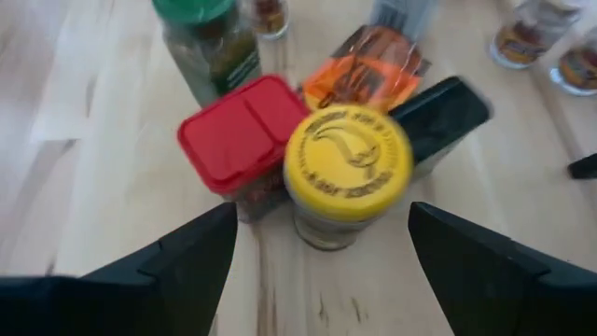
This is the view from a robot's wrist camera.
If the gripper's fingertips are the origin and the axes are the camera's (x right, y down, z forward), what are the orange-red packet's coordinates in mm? (47, -90, 130)
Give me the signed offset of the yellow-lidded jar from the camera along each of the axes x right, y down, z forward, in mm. (20, -5, 117)
